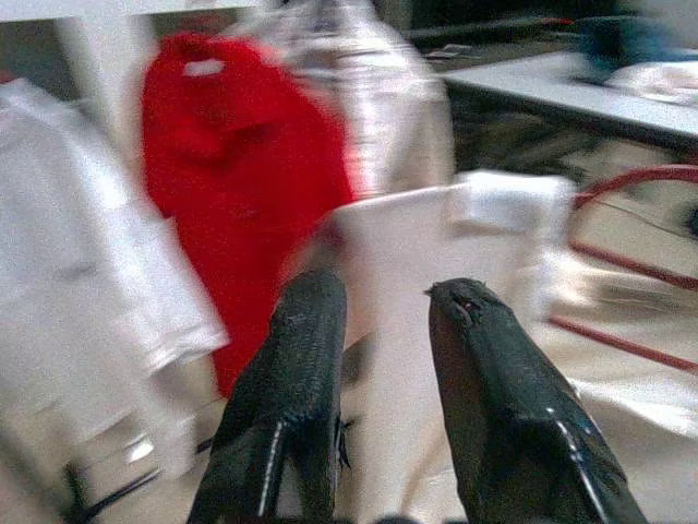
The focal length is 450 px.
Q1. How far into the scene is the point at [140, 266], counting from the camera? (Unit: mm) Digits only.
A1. 466

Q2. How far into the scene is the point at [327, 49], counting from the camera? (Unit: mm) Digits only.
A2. 612

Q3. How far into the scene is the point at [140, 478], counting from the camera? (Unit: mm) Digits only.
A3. 916

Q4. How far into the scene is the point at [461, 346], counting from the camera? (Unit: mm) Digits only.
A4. 74

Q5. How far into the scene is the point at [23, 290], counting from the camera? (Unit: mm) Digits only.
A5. 510

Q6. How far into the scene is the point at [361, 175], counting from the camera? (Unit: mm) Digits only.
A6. 611

